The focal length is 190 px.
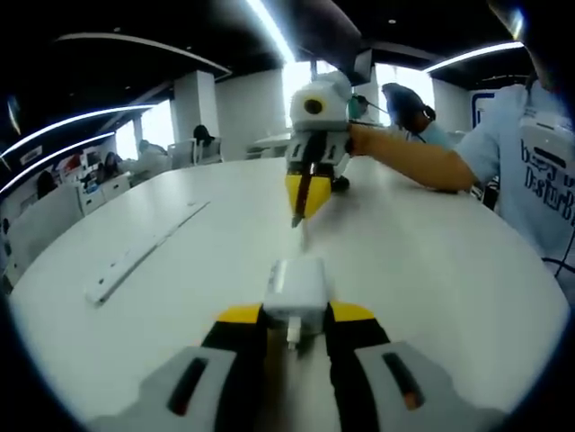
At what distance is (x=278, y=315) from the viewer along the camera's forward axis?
9.2 centimetres

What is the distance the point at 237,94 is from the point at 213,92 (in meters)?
0.629

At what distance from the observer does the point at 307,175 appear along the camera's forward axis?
221 millimetres

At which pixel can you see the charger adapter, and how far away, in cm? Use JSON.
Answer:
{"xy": [295, 290], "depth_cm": 10.0}

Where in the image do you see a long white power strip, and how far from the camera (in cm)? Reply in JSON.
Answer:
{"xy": [144, 252], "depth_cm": 19.4}

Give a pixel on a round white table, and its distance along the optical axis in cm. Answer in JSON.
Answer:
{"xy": [431, 270], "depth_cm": 13.8}

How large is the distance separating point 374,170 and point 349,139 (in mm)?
288

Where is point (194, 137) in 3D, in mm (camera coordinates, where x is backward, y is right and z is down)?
(-2261, -1383, -1098)

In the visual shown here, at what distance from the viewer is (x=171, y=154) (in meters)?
1.777

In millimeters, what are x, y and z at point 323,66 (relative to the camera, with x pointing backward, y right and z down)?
(-3052, 668, -3139)

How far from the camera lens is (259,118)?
13.317 ft

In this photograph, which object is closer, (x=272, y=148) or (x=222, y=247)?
(x=222, y=247)

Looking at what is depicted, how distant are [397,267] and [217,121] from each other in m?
5.097

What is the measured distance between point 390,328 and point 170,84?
528.7 cm

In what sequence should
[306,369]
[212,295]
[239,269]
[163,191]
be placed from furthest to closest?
1. [163,191]
2. [239,269]
3. [212,295]
4. [306,369]

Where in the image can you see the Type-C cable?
[297, 217]

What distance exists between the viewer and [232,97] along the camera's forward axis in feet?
12.876

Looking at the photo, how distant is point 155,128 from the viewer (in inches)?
146.97

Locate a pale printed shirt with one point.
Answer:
(539, 171)

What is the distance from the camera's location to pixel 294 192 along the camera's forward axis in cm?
21.1

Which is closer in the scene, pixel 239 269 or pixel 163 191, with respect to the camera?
pixel 239 269

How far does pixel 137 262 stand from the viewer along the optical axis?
0.583ft
